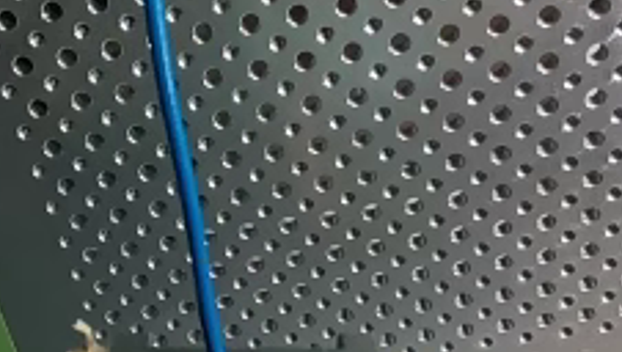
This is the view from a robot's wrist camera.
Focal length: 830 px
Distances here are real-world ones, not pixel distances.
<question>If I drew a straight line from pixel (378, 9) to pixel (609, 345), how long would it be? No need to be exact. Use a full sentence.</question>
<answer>The vector from pixel (378, 9) to pixel (609, 345) has a length of 22 cm.</answer>
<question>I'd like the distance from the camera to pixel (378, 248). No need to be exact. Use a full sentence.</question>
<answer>From the viewpoint of this photo, pixel (378, 248) is 41 cm away.</answer>
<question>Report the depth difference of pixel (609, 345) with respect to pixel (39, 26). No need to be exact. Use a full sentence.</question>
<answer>The distance from the camera to pixel (609, 345) exceeds that to pixel (39, 26) by 10 cm.</answer>
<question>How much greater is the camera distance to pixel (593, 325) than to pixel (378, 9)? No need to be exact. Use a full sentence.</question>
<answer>The camera's distance to pixel (593, 325) is greater than its distance to pixel (378, 9) by 8 cm.</answer>
